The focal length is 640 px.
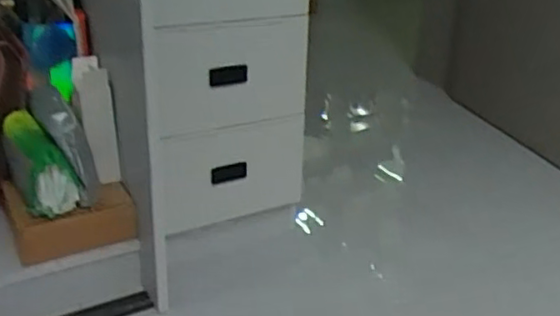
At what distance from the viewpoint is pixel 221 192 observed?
4.031 feet

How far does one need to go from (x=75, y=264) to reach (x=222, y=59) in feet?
1.45

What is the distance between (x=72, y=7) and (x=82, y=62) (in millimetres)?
137

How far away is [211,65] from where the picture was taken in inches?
43.20

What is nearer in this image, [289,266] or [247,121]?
[247,121]

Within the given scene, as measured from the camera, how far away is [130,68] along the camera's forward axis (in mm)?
1379

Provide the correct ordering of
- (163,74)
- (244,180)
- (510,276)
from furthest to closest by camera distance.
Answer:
(510,276) > (244,180) > (163,74)

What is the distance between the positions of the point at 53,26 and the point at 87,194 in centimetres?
36.9

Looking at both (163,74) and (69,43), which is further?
(69,43)

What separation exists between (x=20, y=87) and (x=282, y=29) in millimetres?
489

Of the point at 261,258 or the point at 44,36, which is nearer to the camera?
the point at 44,36

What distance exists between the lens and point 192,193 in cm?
121.0

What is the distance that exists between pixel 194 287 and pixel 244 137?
1.021 feet

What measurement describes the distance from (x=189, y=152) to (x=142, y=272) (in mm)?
229

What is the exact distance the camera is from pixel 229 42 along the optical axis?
1.10 meters

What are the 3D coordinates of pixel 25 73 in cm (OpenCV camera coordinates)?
(-46.2, -15.4, 119.2)

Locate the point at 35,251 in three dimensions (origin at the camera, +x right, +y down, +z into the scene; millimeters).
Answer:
(-404, 154, 1096)

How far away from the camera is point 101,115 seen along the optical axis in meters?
1.16

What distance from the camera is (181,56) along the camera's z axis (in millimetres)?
1068

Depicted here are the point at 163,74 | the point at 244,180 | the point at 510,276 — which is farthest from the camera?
the point at 510,276

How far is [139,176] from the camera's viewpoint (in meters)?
1.18

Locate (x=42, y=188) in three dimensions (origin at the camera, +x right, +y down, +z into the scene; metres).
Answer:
(-0.388, 0.050, 1.077)

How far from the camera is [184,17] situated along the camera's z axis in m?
1.05
